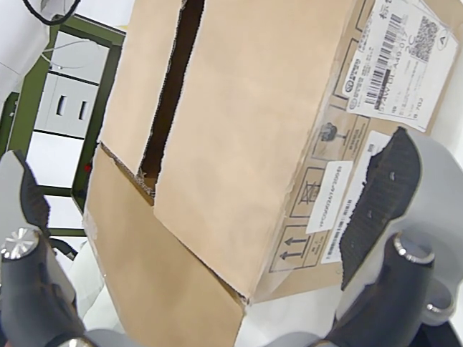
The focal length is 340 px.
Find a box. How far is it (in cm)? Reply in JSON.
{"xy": [291, 28], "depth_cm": 20.0}
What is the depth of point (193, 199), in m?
0.255
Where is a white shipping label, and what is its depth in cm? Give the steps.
Pixel: (406, 52)
Endpoints: (382, 117), (424, 3)
Size in pixels = sqrt((424 - 382)^2 + (117 - 3)^2) = 121 px
True size: about 7.7 cm
Distance from the camera = focal length * true size / size in pixels = 340 * 7.7 / 121 = 21.6 cm
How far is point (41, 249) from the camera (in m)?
0.079
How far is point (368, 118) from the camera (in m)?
0.214
